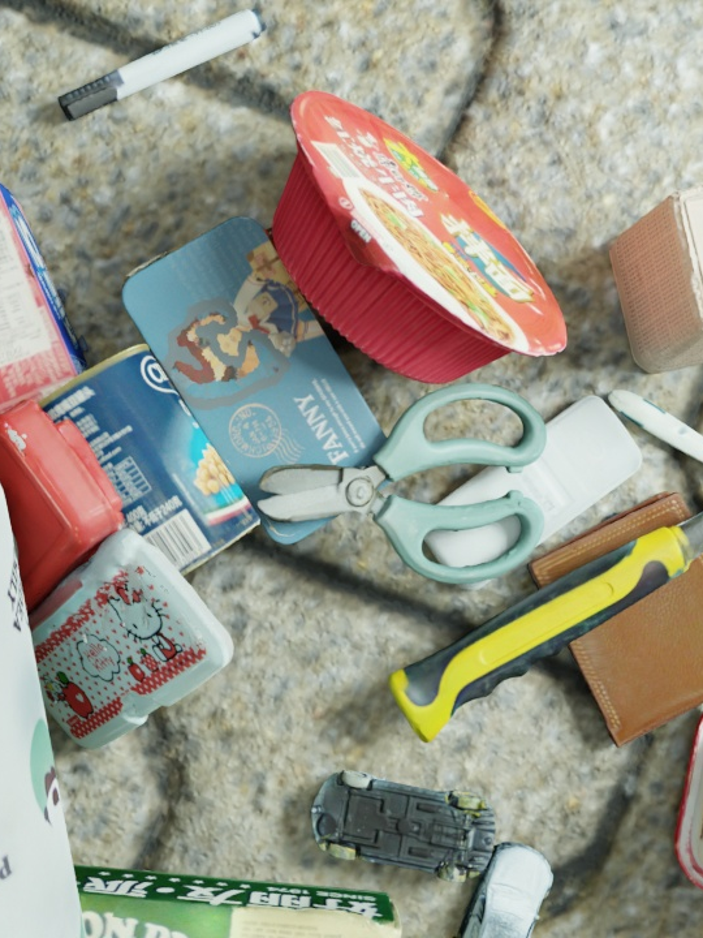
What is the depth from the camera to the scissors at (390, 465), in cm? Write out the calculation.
Edges: (256, 505), (537, 505)
True span across the view ≈ 15.4 cm
Span in the image = 537 − 256 = 281 px
Focal length ≈ 1190 px
Depth = focal length × true span / span in the image = 1190 × 15.4 / 281 = 65.2 cm
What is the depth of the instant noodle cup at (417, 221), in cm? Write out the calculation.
Edges: (299, 95), (556, 354)
True span across the view ≈ 19.7 cm
Span in the image = √((556 − 299)² + (354 − 95)²) = 365 px
Depth = focal length × true span / span in the image = 1190 × 19.7 / 365 = 64.2 cm
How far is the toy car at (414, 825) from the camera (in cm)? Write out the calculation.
Edges: (311, 807), (495, 844)
True span across the view ≈ 10.7 cm
Span in the image = √((495 − 311)² + (844 − 807)²) = 188 px
Depth = focal length × true span / span in the image = 1190 × 10.7 / 188 = 67.7 cm
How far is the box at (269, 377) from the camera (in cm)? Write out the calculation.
Edges: (211, 229), (353, 466)
True span across the view ≈ 15.4 cm
Span in the image = √((353 − 211)² + (466 − 229)²) = 276 px
Depth = focal length × true span / span in the image = 1190 × 15.4 / 276 = 66.4 cm
